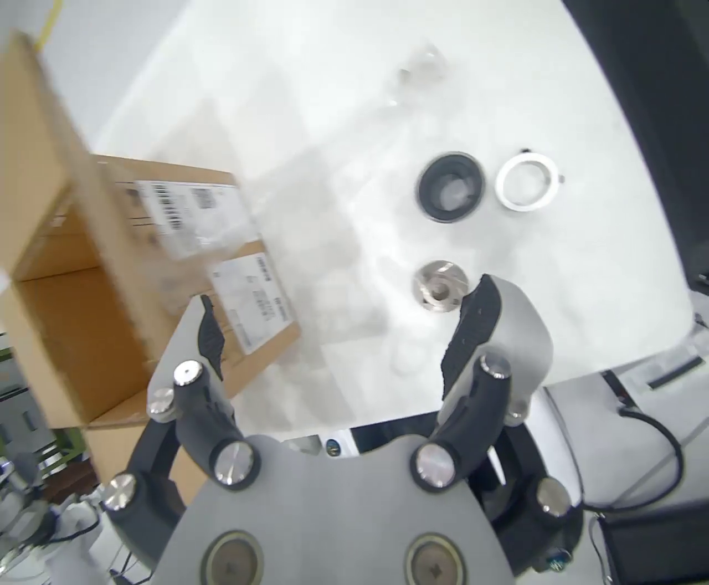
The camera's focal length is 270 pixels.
<question>Tell me the distance between the camera and the small metal flange at x=440, y=286.</question>
<answer>28.3 cm</answer>
<question>Tell me the distance between the camera and the surface at x=452, y=288.</question>
<answer>27.9 cm</answer>
<question>Tell me the distance between the camera and the surface at x=431, y=299.</question>
<answer>29.1 cm</answer>
<question>Tell me the distance between the camera and the surface at x=102, y=309.</question>
<answer>41.3 cm</answer>
<question>Tell me the distance between the camera and the surface at x=398, y=302.</question>
<answer>30.7 cm</answer>
<question>Tell me the distance between the camera and the surface at x=80, y=260.</question>
<answer>36.6 cm</answer>
<question>Give me the depth of the surface at x=597, y=179.</question>
<answer>20.8 cm</answer>
